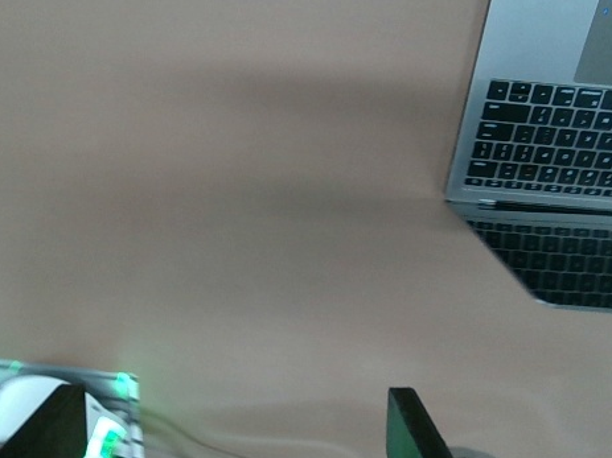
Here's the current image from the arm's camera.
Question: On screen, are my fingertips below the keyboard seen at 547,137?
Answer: yes

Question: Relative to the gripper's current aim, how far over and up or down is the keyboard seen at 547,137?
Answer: right 0.258 m and up 0.095 m

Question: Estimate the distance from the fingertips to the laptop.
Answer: 0.429 m

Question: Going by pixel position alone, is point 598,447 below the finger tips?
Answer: yes

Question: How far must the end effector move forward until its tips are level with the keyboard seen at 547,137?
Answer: 0.302 m

